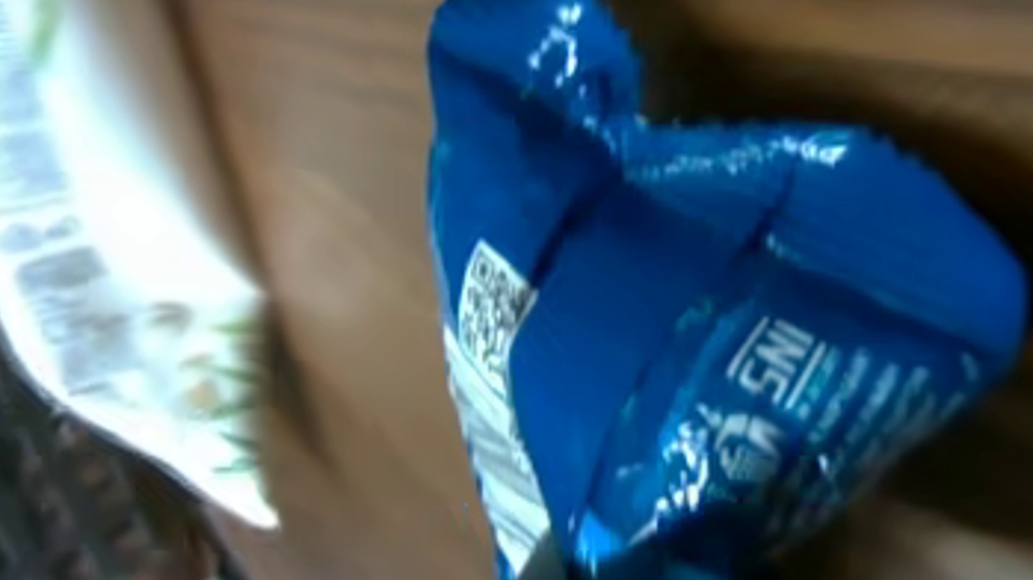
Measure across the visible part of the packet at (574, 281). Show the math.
Actual size ~ 4.8 cm
Edges: (433, 146), (824, 521)
Size in pixels = sqrt((824 - 433)**2 + (521 - 146)**2) = 542 px
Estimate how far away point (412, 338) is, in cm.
18.9
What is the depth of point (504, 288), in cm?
8.4
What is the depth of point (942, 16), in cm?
7.2
